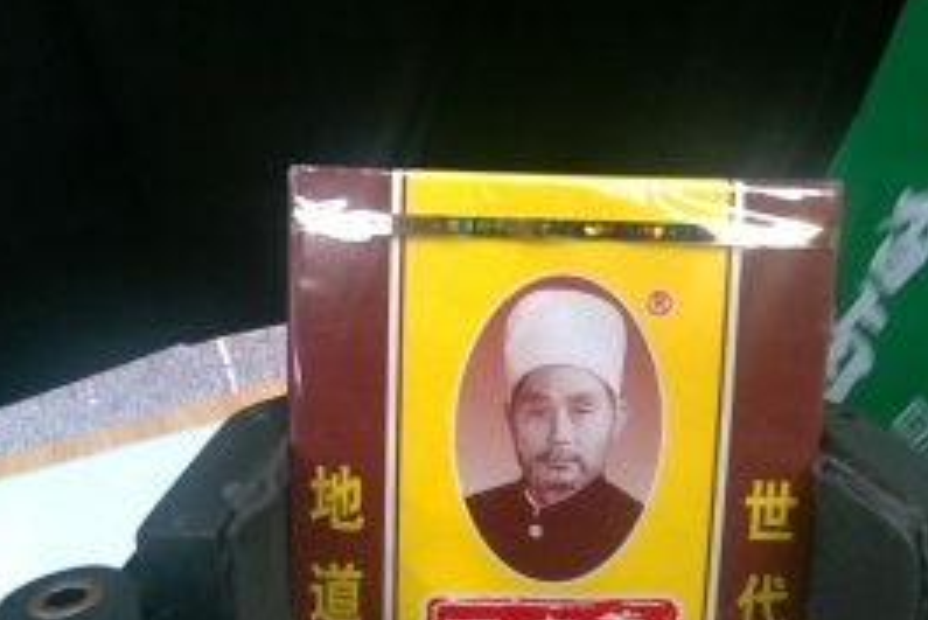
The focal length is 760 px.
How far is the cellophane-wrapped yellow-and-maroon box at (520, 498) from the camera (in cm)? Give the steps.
Actual span ≈ 5.7 cm
Edges: (293, 494), (808, 504)
Apparent span = √((808 - 293)² + (504 - 494)²) = 515 px
Depth = focal length · actual span / apparent span = 760 · 5.7 / 515 = 8.4 cm
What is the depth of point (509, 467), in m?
0.08
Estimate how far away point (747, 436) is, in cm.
8.4
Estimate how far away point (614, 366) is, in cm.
8.3
